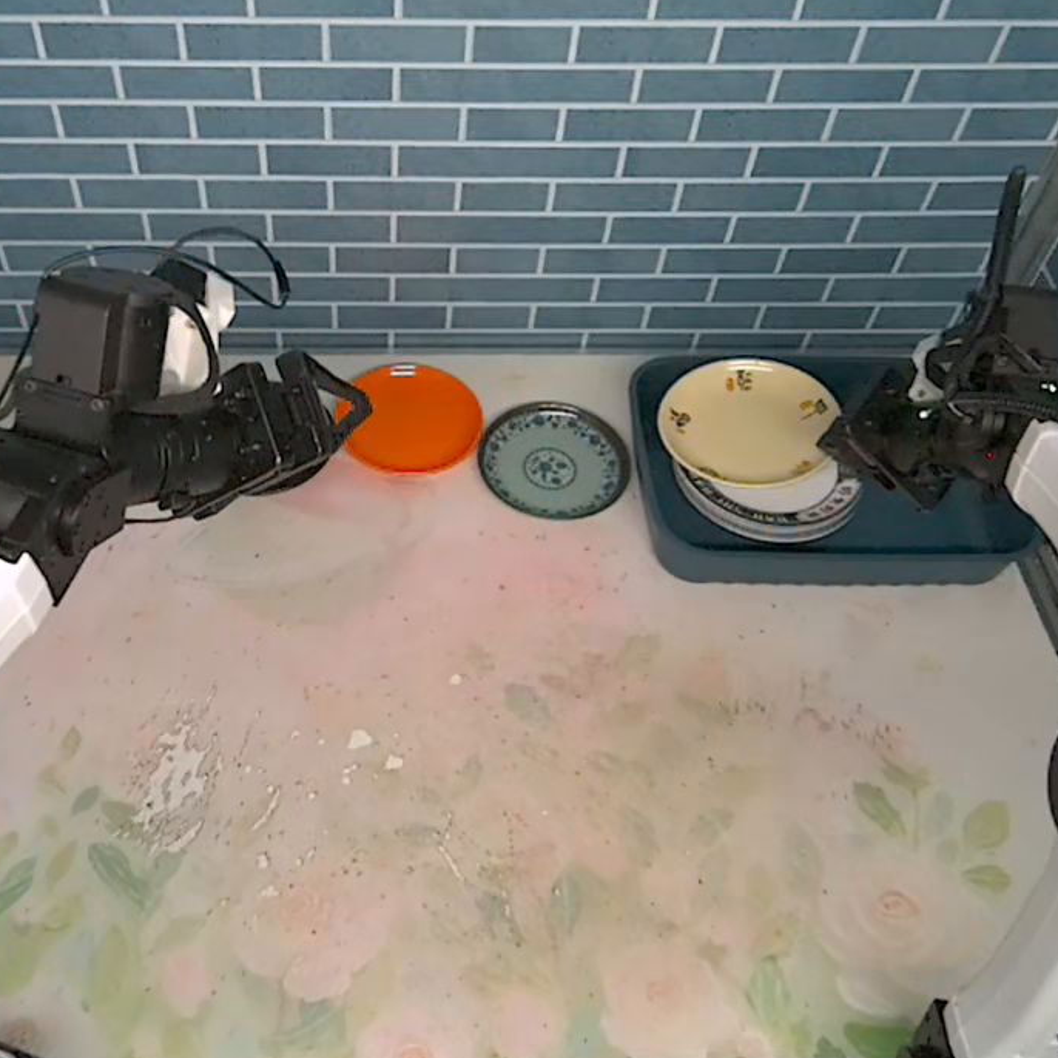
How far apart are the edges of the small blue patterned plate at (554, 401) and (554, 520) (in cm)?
13.6
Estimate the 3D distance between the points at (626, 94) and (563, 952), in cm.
73.3
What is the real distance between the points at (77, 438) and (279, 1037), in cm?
49.5
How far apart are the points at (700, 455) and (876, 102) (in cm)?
38.4
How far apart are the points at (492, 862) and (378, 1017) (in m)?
0.14
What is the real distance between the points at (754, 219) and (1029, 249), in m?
0.28
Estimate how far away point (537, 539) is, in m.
1.09
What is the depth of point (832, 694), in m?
0.98
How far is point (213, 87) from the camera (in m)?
1.04
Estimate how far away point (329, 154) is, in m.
1.09
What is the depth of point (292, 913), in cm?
86.6
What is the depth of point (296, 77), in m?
1.03
